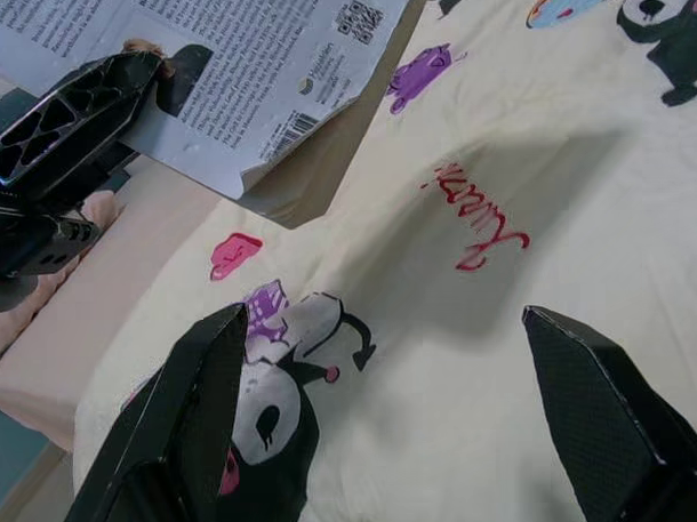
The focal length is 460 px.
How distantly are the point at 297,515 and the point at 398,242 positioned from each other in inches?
7.13

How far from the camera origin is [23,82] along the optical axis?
0.191m

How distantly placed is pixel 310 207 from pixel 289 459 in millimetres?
151

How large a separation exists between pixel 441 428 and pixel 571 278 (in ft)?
0.304

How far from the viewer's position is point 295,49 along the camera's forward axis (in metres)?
0.197

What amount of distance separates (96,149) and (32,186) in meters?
0.027

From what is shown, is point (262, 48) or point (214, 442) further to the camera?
point (262, 48)

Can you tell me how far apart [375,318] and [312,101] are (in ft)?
0.478

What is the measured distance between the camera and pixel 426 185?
1.174ft

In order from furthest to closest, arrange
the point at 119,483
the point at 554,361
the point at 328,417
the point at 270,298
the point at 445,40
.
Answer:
the point at 445,40 → the point at 270,298 → the point at 328,417 → the point at 554,361 → the point at 119,483

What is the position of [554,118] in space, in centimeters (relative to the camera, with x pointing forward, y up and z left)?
(30.9, 9.6, -13.8)

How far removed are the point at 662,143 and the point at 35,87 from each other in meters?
0.290

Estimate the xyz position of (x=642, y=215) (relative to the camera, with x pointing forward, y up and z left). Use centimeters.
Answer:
(21.0, 2.1, -13.4)

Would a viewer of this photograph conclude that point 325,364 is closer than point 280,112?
No

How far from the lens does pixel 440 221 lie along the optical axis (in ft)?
1.032

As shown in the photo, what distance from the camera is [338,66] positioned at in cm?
19.7

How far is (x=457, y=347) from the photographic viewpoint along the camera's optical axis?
0.236 metres

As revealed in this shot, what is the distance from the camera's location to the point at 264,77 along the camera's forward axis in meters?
0.195

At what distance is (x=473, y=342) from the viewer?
23.1 cm

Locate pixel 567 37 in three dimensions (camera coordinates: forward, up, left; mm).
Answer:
(376, 183, -179)

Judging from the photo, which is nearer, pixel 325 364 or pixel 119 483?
pixel 119 483

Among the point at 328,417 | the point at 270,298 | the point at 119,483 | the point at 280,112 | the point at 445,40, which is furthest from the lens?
the point at 445,40

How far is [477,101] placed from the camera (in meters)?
0.407
